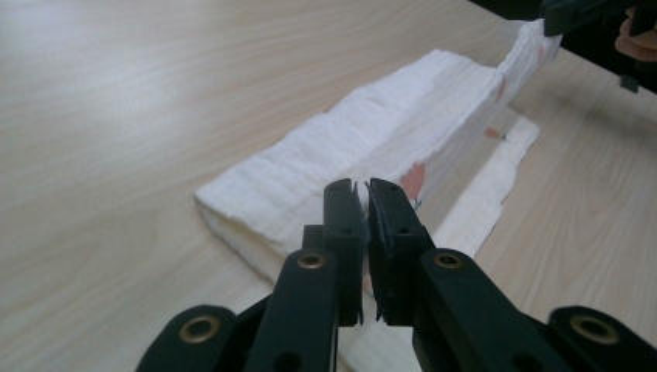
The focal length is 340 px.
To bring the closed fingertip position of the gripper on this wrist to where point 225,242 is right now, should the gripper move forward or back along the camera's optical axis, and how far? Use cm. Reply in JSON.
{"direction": "forward", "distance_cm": 5.3}

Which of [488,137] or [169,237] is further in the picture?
[488,137]

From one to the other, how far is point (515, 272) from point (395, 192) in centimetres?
13.5

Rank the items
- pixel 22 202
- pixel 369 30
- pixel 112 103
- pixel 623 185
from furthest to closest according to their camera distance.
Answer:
1. pixel 369 30
2. pixel 623 185
3. pixel 112 103
4. pixel 22 202

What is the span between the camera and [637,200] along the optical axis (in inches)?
10.43

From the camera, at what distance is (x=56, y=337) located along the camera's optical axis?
12.5cm

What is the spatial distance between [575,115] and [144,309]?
409mm

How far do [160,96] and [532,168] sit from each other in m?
0.28

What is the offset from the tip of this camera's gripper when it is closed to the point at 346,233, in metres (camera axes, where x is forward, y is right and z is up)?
(-0.029, -0.006, -0.005)

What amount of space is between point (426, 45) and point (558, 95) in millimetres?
154

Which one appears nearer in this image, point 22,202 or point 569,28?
point 22,202

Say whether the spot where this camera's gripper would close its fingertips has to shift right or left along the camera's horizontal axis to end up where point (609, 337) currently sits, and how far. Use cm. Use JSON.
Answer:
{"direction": "right", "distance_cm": 3.4}

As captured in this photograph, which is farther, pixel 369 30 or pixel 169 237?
pixel 369 30

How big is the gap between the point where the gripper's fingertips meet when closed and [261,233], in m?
0.07

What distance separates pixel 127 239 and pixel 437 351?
145 mm

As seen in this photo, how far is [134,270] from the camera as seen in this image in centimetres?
14.7

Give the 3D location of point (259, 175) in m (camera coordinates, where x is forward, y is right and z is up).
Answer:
(0.190, -0.038, 0.005)

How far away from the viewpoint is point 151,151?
192mm

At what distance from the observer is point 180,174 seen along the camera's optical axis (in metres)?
0.19

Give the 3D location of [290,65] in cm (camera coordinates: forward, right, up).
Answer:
(28.5, -3.1, 10.2)

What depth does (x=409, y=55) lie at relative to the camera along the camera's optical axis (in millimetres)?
350

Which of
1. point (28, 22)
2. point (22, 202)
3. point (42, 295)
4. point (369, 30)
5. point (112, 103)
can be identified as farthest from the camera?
point (369, 30)

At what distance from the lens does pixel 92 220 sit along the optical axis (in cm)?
15.7

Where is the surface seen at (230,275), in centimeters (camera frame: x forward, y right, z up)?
(15.5, -4.5, -4.1)

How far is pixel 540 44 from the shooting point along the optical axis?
0.874 ft

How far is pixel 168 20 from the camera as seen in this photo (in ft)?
0.95

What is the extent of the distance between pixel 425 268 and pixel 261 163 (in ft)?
0.48
